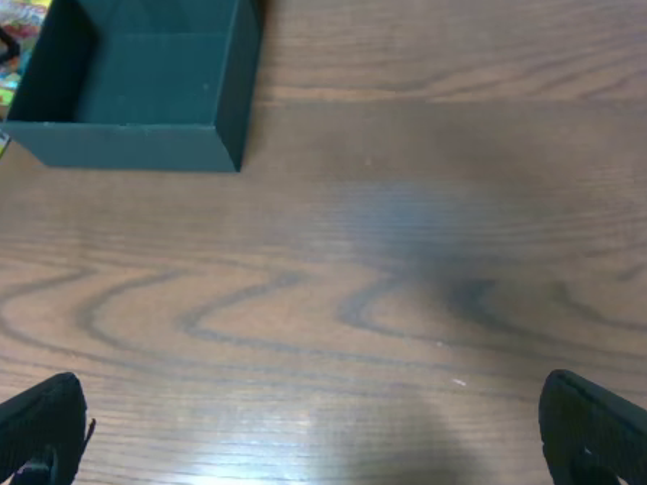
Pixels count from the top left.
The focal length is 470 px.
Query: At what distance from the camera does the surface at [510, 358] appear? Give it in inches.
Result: 15in
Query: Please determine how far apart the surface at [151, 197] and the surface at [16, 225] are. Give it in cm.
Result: 14cm
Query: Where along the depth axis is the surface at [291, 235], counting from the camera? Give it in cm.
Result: 42cm
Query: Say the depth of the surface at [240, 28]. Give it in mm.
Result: 434mm
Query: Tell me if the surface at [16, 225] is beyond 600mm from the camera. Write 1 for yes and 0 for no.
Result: 0
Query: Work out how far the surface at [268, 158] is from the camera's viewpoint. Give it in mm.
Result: 454mm
